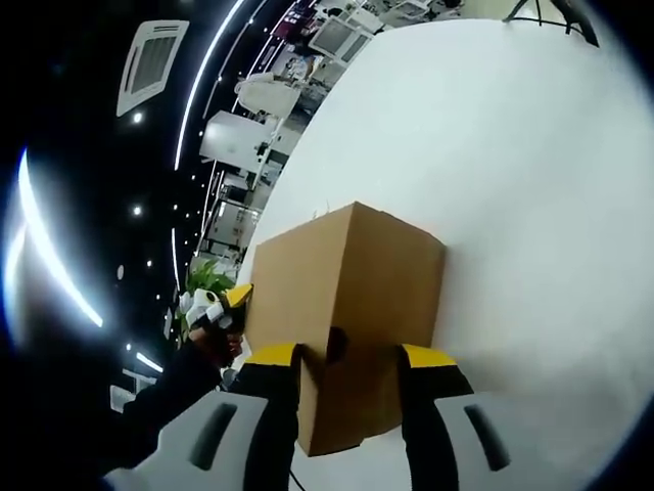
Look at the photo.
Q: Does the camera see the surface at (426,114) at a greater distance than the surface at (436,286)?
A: Yes
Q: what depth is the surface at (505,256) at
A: About 113 mm
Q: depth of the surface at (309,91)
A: About 2011 mm
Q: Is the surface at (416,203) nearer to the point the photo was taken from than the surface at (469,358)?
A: No
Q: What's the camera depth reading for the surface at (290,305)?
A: About 146 mm
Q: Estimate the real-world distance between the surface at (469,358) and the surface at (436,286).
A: About 60 mm
